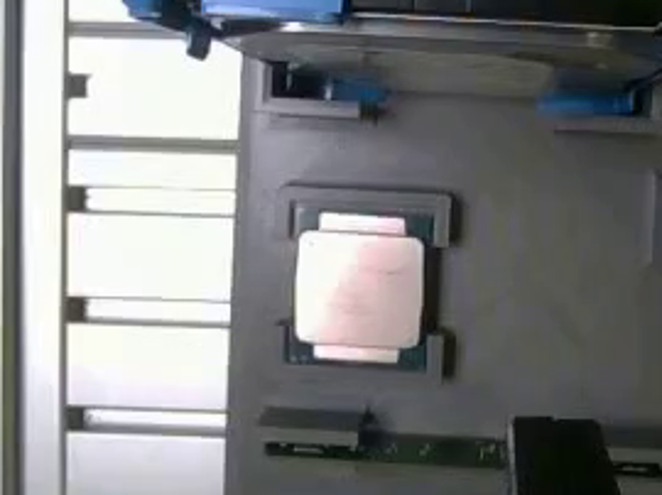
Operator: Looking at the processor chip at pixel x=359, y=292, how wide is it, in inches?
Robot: My estimate is 1.7 in.
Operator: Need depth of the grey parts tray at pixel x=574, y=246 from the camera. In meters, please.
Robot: I'd estimate 0.330 m.
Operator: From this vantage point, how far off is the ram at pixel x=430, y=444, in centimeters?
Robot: That's 33.2 cm.
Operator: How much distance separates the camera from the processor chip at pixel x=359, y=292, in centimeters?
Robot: 31.9 cm.
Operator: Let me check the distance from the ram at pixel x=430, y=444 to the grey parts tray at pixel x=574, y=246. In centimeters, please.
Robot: I'd say 8.5 cm.
